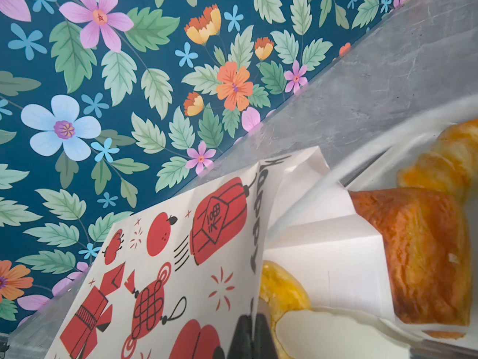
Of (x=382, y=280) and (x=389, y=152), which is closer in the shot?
(x=382, y=280)

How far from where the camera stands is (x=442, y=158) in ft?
0.742

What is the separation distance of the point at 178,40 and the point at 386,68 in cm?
34.3

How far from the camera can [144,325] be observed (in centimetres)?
14.5

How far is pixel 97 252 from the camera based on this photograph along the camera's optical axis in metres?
0.467

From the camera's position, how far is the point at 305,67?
0.497 m

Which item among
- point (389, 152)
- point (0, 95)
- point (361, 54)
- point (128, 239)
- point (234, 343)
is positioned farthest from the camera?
point (361, 54)

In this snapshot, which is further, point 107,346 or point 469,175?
point 469,175

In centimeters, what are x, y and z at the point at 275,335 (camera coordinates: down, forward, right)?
(10.5, 17.0, 2.7)

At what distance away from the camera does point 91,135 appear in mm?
384

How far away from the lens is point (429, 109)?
0.324 meters

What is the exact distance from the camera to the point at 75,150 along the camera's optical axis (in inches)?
15.09

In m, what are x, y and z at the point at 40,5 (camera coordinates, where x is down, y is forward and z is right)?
(-0.186, 0.304, -0.226)

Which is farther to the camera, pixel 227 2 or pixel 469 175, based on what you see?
pixel 227 2

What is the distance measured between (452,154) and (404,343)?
188 millimetres

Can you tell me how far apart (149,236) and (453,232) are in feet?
0.809

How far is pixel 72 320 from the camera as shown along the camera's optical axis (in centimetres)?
22.2

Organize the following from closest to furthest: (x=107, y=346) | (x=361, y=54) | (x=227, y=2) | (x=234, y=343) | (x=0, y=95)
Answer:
1. (x=234, y=343)
2. (x=107, y=346)
3. (x=0, y=95)
4. (x=227, y=2)
5. (x=361, y=54)

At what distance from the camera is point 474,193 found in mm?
217

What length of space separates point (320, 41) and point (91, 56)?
398 mm

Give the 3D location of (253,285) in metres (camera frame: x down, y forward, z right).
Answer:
(0.039, 0.094, 0.006)

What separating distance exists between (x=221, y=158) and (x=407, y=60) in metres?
0.359

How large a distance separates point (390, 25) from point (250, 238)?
0.560 metres
